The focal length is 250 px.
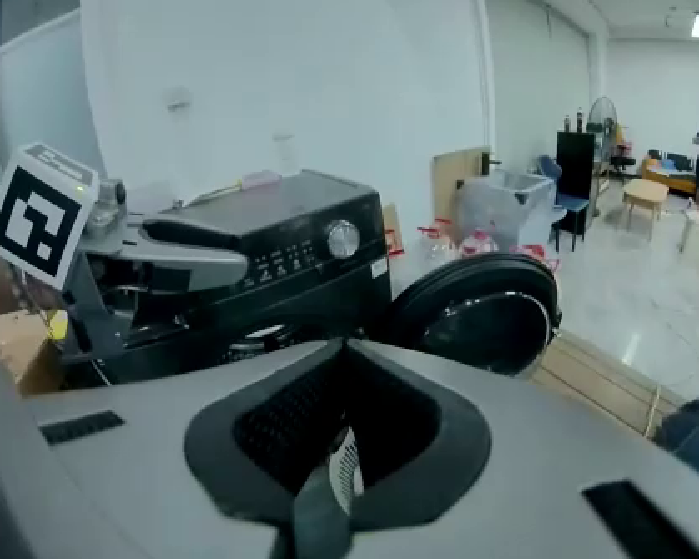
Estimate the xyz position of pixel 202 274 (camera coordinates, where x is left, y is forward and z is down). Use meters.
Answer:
(0.106, 0.168, 0.000)

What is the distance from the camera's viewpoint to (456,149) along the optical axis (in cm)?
146.0

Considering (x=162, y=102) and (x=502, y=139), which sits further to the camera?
(x=502, y=139)

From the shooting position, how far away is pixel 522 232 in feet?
4.302

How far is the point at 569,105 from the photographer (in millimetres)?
2143

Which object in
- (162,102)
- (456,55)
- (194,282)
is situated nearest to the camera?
(194,282)

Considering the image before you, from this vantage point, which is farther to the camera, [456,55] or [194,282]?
[456,55]

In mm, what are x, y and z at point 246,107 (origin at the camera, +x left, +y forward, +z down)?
(457, 869, -723)

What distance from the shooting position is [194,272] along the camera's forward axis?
164 mm

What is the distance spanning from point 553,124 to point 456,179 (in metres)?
2.035

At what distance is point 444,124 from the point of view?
4.395 ft

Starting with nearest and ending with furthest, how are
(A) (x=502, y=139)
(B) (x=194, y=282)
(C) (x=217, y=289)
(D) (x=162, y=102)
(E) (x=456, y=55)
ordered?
(B) (x=194, y=282) < (C) (x=217, y=289) < (D) (x=162, y=102) < (E) (x=456, y=55) < (A) (x=502, y=139)

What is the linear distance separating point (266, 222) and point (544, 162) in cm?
273.1

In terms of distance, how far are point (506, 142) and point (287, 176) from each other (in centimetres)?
214.9

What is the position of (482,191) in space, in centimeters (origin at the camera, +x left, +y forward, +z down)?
(-86.8, 143.3, -53.7)

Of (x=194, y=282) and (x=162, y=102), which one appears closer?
(x=194, y=282)

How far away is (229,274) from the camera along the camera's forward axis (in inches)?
7.03

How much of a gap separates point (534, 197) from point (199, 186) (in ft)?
5.947

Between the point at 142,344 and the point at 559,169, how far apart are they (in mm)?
3023

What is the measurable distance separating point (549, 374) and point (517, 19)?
295.3cm

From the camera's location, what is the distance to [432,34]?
1005mm

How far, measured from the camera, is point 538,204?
1.296 metres

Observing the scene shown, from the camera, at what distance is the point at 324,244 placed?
0.432 metres
